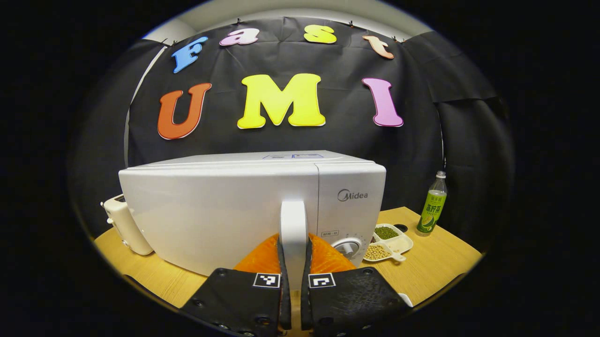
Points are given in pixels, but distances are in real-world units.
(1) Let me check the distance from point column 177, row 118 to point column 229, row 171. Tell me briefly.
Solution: Close to 629 mm.
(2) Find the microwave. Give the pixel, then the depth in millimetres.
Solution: column 225, row 210, 127 mm
